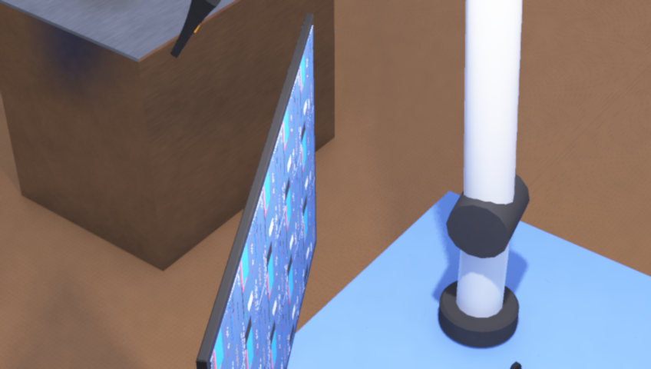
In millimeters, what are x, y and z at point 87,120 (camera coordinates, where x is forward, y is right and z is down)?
(2489, -497, -134)

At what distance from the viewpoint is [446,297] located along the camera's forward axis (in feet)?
5.001

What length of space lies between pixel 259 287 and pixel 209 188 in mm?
1593

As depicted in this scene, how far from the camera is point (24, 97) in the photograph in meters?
2.593

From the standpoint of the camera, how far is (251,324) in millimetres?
1030

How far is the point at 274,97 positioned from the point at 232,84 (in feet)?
0.575

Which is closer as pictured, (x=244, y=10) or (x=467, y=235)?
(x=467, y=235)

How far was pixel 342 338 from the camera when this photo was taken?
1516mm

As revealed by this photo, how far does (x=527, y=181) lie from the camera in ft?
9.384

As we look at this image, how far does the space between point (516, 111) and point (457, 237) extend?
0.583 feet

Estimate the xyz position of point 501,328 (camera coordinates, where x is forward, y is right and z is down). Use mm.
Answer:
(1485, 219, 179)

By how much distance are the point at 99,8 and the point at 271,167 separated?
1476 millimetres

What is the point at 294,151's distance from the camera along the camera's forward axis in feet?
3.933

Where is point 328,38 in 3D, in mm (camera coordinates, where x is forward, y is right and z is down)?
(2808, 8, -342)

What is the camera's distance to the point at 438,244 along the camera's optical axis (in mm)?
1662

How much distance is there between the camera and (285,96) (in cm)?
113.1

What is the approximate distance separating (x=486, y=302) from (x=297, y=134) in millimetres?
404

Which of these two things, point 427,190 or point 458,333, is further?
point 427,190

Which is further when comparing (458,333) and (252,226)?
(458,333)

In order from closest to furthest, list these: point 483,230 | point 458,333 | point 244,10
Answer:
point 483,230
point 458,333
point 244,10

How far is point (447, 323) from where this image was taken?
150.4 centimetres

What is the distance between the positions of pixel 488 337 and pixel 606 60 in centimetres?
196.8

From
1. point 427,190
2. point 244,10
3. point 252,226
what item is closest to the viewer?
point 252,226
